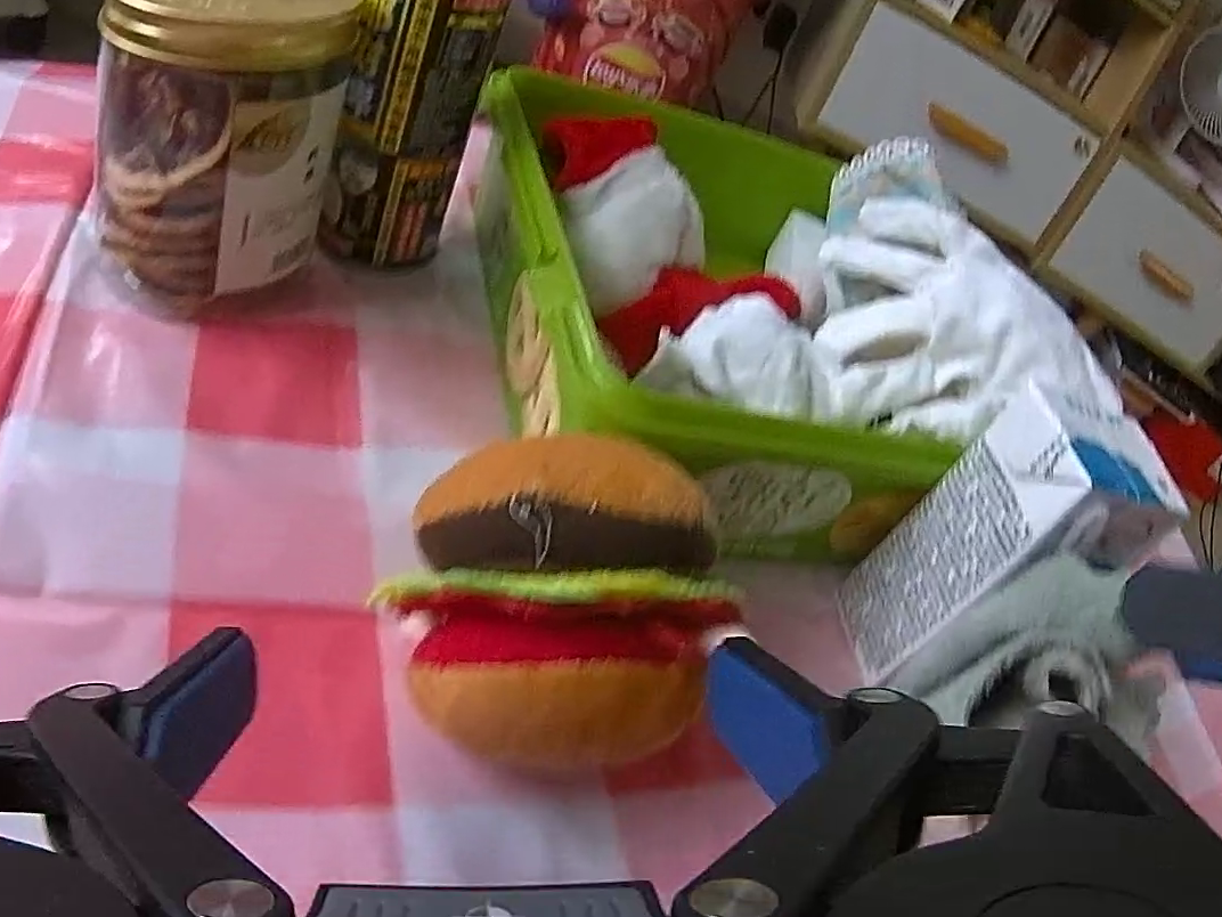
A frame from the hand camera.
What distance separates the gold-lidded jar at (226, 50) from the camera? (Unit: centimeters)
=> 21.2 cm
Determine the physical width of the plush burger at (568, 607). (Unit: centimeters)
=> 6.7 cm
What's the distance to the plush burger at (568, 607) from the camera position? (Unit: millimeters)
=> 162 mm
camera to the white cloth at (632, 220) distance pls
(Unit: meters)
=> 0.282 m
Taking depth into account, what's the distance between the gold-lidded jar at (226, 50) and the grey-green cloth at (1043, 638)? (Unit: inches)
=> 10.5 in
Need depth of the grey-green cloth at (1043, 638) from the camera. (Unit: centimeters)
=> 17.5 cm
